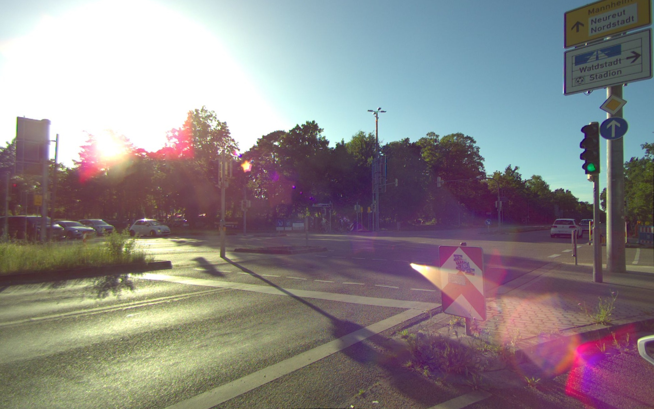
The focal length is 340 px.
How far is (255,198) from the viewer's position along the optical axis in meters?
48.7

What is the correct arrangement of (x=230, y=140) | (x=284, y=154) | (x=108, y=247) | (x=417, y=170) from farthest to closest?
(x=417, y=170) → (x=284, y=154) → (x=230, y=140) → (x=108, y=247)

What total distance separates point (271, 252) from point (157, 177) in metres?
41.6

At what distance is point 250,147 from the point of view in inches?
2577

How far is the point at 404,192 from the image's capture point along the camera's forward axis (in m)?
65.6

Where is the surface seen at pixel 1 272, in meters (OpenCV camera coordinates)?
(-6.73, 1.28, 6.87)

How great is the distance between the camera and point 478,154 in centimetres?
7968

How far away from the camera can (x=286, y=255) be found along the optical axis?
11.4 m

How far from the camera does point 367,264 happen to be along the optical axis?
30.4 feet

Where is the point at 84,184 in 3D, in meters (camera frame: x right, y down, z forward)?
(-52.12, -4.64, 71.42)

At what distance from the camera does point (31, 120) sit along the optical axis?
20.9 m

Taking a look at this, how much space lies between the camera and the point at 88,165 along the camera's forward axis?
71.3 metres

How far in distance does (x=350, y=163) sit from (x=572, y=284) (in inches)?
1950

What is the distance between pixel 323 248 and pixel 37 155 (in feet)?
66.3

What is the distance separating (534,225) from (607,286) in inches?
1692

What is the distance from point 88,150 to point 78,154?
3703 millimetres

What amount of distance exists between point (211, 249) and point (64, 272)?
18.3ft

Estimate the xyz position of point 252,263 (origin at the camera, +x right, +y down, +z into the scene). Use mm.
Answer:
(-2139, 1518, 9297)

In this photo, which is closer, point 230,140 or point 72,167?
point 230,140

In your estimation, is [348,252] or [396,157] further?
[396,157]

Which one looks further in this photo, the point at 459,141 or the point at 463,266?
the point at 459,141

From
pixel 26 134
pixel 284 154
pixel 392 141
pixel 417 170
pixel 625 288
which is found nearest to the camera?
pixel 625 288

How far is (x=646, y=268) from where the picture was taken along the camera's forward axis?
9055mm
